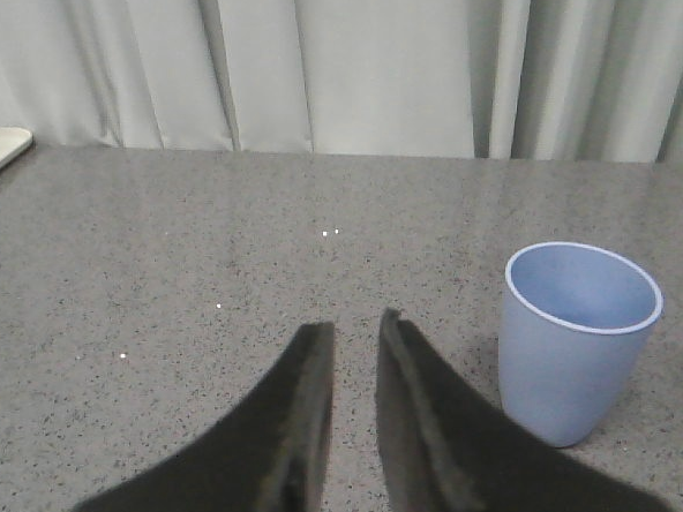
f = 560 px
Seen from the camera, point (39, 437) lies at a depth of 0.352 meters.
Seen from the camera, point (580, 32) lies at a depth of 0.595 meters.
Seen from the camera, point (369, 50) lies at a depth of 0.613 meters.
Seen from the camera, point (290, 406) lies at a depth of 0.083 meters.
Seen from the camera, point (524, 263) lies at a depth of 0.326 meters.
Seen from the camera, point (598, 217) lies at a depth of 0.557 meters.
